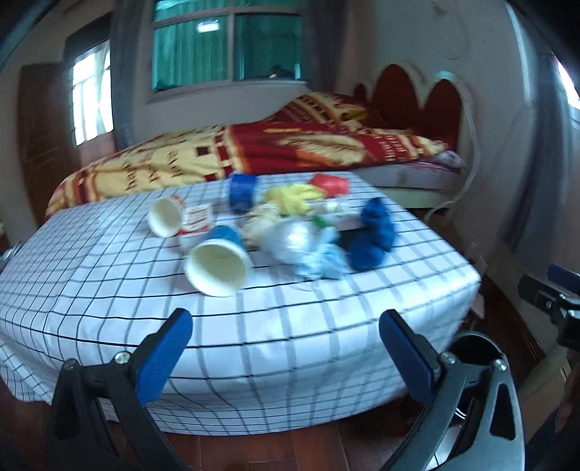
farther object (the spot at (393, 92) | the spot at (448, 243)): spot at (393, 92)
depth reading for the spot at (340, 282) (cm): 26
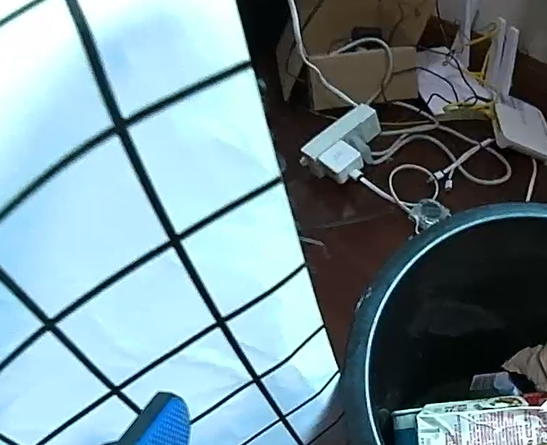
farther object (the spot at (491, 346) | the spot at (108, 229)): spot at (491, 346)
depth reading for the spot at (284, 418) (cm): 20
